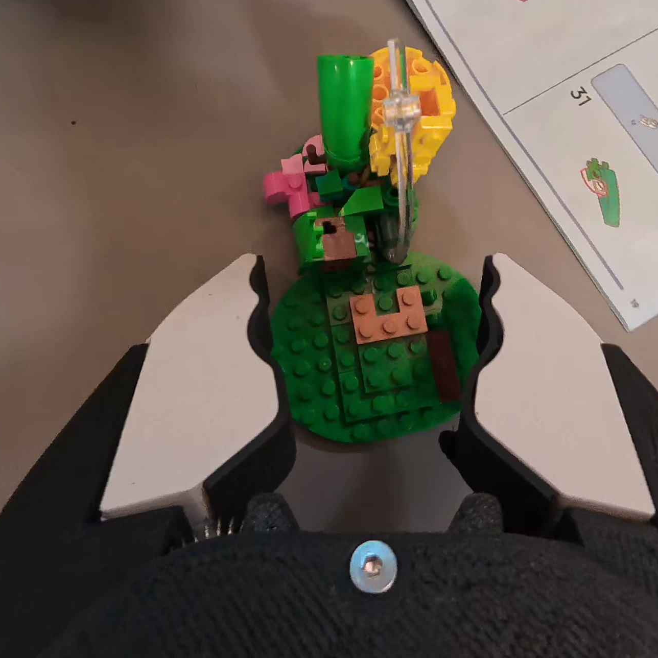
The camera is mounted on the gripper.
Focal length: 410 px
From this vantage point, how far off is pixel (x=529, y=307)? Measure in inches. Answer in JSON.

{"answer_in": 3.7}

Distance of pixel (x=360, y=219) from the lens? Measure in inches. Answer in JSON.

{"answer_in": 4.9}

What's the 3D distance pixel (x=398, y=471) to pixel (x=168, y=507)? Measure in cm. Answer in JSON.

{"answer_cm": 9.6}

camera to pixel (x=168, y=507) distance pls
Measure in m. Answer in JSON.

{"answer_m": 0.067}

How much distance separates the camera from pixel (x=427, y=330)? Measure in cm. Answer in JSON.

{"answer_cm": 13.6}

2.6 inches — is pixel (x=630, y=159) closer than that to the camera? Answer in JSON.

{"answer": false}

